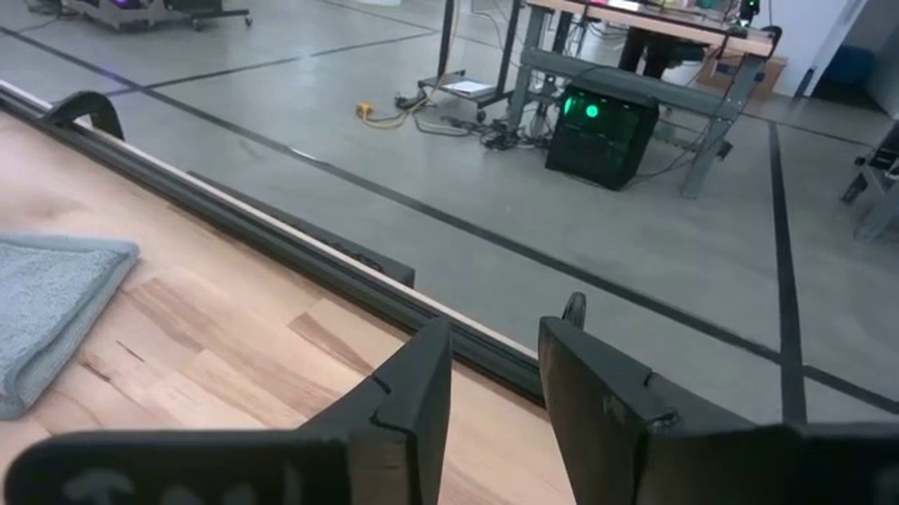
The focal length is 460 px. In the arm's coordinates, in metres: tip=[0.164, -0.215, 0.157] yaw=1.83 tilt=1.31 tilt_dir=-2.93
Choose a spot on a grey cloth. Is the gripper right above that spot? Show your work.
Grey cloth: pixel (63, 272)
Where the gripper would land: below the image
Offset right in the image: about -0.263 m
Offset up in the image: about 0.176 m
Image right, in the arm's axes = (cos(yaw), sin(yaw)) = (cos(1.83), sin(1.83)) = (-0.256, 0.967)
Image up, in the arm's axes = (-sin(yaw), cos(yaw)) = (-0.967, -0.256)
Move = offset right * image right + offset up * image up = -0.263 * (-0.256, 0.967) + 0.176 * (-0.967, -0.256) = (-0.103, -0.299) m
New position = tip + move = (0.164, -0.215) + (-0.103, -0.299) = (0.061, -0.514) m
Length of the move = sqrt((-0.103)^2 + (-0.299)^2) = 0.316 m
Lined up (within 0.02 m)? 0.316 >= 0.02, so no
